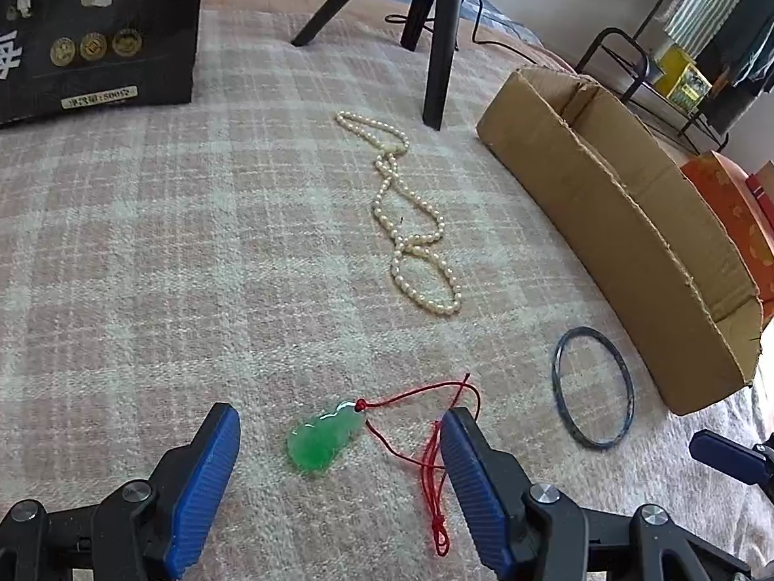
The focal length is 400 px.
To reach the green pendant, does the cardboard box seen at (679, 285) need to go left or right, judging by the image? Left.
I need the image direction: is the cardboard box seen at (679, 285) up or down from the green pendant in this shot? Up.
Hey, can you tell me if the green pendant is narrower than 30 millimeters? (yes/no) Yes.
